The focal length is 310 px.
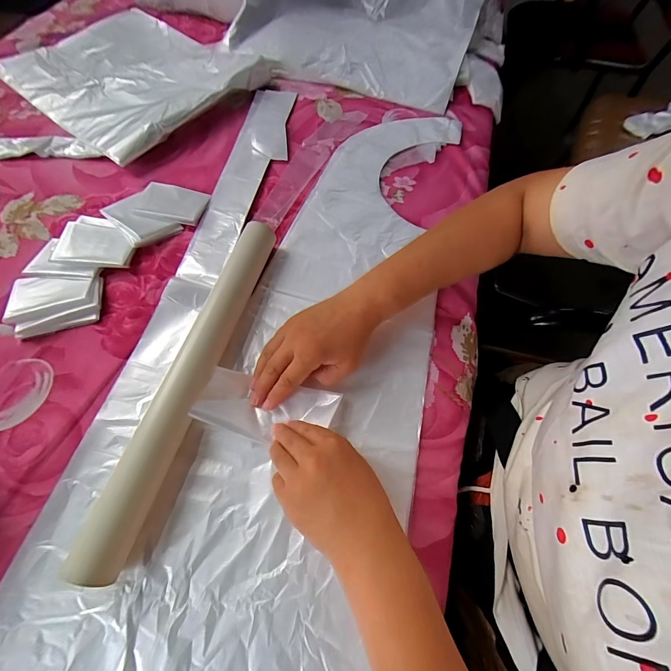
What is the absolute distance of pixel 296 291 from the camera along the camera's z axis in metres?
0.371

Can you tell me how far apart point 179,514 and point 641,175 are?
0.440 m

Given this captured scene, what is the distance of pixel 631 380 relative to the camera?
189mm

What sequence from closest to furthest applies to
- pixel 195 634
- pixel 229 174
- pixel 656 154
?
pixel 656 154 → pixel 195 634 → pixel 229 174

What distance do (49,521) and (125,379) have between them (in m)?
0.128

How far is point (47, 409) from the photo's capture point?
30.8 cm

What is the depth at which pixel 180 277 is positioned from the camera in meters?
0.372

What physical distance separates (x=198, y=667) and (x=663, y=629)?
29.0 centimetres

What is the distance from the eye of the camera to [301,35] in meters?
0.553

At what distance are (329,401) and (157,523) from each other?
18.1cm

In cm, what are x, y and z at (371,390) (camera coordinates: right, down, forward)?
(3.8, 5.8, 32.5)

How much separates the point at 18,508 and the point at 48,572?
0.065m

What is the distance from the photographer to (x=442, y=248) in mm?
310

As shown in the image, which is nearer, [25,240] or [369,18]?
[25,240]

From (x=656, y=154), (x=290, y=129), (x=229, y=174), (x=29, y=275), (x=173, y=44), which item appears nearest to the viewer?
(x=656, y=154)

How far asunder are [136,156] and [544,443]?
0.591 meters

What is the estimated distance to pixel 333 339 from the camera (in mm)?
286

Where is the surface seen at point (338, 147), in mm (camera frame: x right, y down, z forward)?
(4, -292, 480)

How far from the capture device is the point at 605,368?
20.3cm

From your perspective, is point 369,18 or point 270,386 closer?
point 270,386

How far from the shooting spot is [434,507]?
283 millimetres

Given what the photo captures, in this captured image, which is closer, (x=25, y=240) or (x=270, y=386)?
(x=270, y=386)

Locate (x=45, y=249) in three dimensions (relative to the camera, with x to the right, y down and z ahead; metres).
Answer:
(-0.357, -0.106, 0.381)
